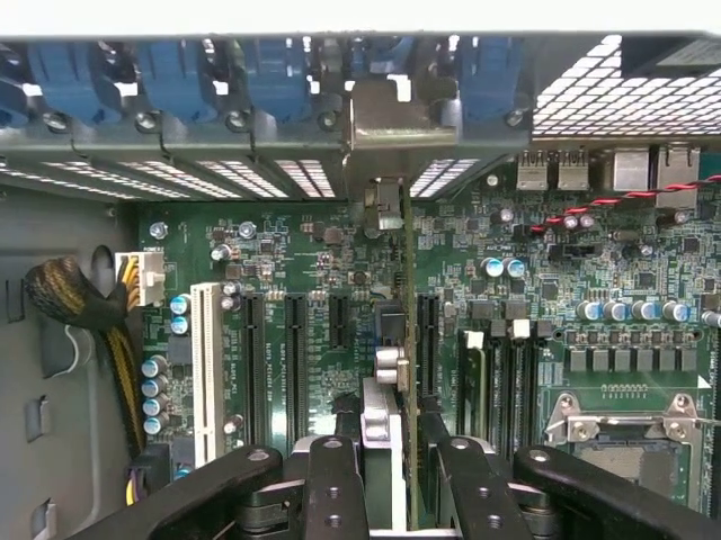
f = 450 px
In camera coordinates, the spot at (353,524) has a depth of 74 mm.
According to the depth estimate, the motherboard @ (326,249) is 207 mm from the camera.
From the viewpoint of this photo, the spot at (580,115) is 142 mm away.
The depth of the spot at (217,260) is 197 mm.
